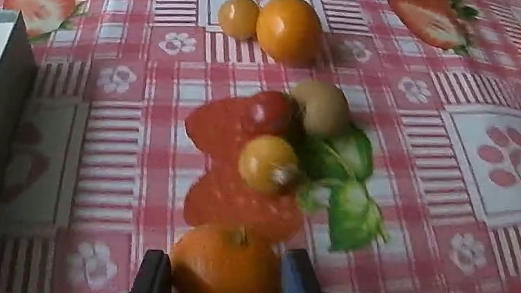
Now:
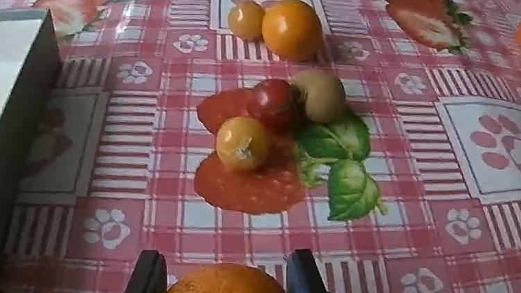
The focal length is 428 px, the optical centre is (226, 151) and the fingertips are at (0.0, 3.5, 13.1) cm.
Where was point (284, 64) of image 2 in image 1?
[280, 68]
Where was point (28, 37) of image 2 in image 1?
out of view
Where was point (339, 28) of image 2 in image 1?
[338, 24]
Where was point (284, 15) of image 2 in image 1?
[280, 15]
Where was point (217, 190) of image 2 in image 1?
[209, 219]
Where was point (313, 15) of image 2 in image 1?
[311, 13]
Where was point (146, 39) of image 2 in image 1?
[128, 39]
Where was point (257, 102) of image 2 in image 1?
[252, 117]
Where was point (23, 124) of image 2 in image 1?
out of view
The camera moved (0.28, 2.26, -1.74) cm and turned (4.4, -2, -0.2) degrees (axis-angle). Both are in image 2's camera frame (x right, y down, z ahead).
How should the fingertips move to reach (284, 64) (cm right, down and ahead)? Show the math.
Same point in image 1: (280, 68)
Lens distortion: small
With the camera's turn undone = (280, 68) rotated by (-4.4, 2, 0.2) degrees = (295, 102)
Shift in y = 102 - 64 = 38 px
Pixels from centre = 102 - 151 = -49 px
Depth = (focal length * move down - pixels from centre * move ahead) / shift = (428 * 2.26 - (-49) * (-1.74)) / 38 = (967.28 - 85.26) / 38 = 882.02 / 38 = 23.2 cm
Right of the camera = (x - centre x) * depth / focal length = (284 - 226) * 23.2 / 428 = 3.1 cm
Down from the camera = (y - centre y) * depth / focal length = (64 - 151) * 23.2 / 428 = -4.7 cm
From the fingertips = (right, down, depth) - fingertips = (3.1, -4.7, 23.2) - (0.0, 3.5, 13.1) = (3.1, -8.2, 10.1) cm
If I closed now, would that point be between the fingertips? no
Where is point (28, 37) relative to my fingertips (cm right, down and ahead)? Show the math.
Same point in image 1: out of view, so can't triangulate
Estimated depth ~ 21.3 cm
Right of the camera ~ -11.0 cm
Down from the camera ~ -6.3 cm
From the fingertips = (right, down, depth) - fingertips = (-11.0, -6.3, 21.3) - (0.0, 3.5, 13.1) = (-11.0, -9.8, 8.2) cm
If I closed now, would that point be between the fingertips? no
